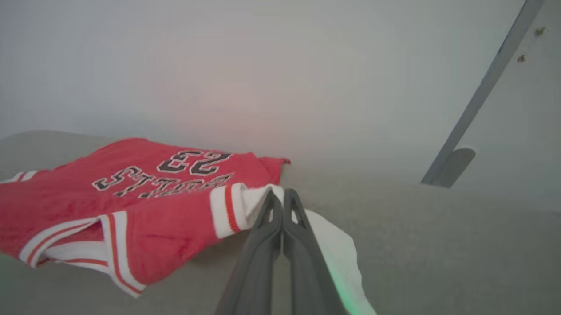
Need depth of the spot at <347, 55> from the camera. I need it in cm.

About 29.8 centimetres from the camera.

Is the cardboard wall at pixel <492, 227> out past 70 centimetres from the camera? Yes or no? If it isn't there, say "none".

none

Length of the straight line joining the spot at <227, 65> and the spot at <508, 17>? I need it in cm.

I'd say 36.5 centimetres.

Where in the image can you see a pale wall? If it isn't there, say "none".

<263, 64>

